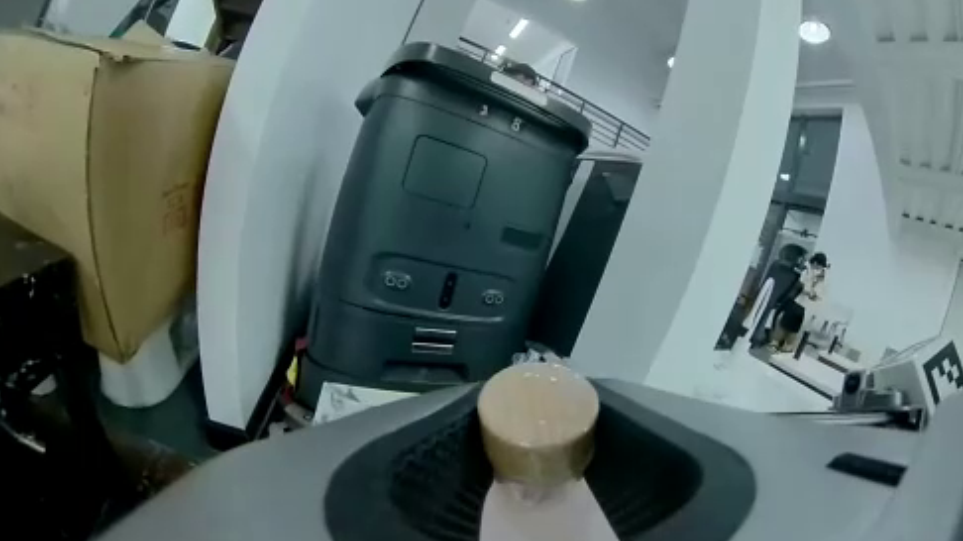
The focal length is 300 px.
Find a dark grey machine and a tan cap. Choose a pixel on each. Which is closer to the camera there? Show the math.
Dark grey machine: at (444, 230), depth ≈ 63.5 cm
Tan cap: at (537, 421), depth ≈ 8.8 cm
Comparison: 8.8 < 63.5
Closer: tan cap
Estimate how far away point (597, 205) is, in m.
0.98
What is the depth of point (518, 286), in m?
0.75
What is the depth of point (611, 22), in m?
4.80
